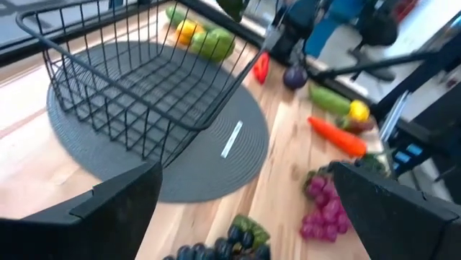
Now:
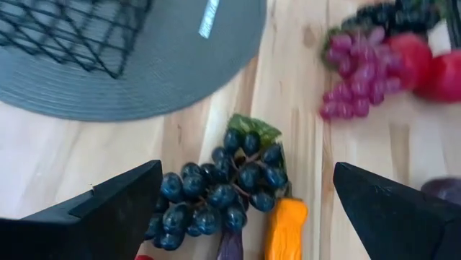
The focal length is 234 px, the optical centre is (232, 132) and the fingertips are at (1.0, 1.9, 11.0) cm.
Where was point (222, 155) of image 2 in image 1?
[224, 243]
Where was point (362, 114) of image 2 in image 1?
[331, 238]
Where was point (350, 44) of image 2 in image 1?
[323, 184]
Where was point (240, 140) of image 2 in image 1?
[240, 235]
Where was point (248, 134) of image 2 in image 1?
[246, 232]
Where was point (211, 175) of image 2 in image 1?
[215, 256]
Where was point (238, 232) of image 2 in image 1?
out of view
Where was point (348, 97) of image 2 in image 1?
[321, 223]
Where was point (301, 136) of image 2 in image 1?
[284, 247]
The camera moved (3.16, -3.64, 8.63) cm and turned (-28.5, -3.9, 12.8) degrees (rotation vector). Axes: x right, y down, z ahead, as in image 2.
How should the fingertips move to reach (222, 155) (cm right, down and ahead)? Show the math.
In image 1: (224, 243)
Lens distortion: small
With the camera's turn undone = (224, 243) rotated by (28.5, 3.9, -12.8) degrees = (250, 118)
Disparity in y = 118 - 155 = -37 px
Pixels from centre = 118 - 132 = -14 px
Depth = (focal length × move down - pixels from centre × move ahead) / disparity = (234 × (-3.64) - (-14) × 8.63) / (-37) = (-851.76 - (-120.82)) / (-37) = -730.94 / (-37) = 19.8 cm
Right of the camera = (x - centre x) × depth / focal length = (222 - 232) × 19.8 / 234 = -0.8 cm
Down from the camera = (y - centre y) × depth / focal length = (155 - 132) × 19.8 / 234 = 1.9 cm
Offset = (right, down, depth) - fingertips = (-0.8, 1.9, 19.8) - (1.0, 1.9, 11.0) = (-1.8, 0.0, 8.8) cm
If I closed now, would that point be between the fingertips? no
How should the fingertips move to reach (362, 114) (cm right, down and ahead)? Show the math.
In image 1: (331, 238)
Lens distortion: small, but the shift is too small to rely on once the turn is undone
Depth by eye ≈ 25.2 cm
Right of the camera ≈ 14.2 cm
Down from the camera ≈ -1.9 cm
Offset = (right, down, depth) - fingertips = (14.2, -1.9, 25.2) - (1.0, 1.9, 11.0) = (13.2, -3.8, 14.2) cm
If I closed now, would that point be between the fingertips? no
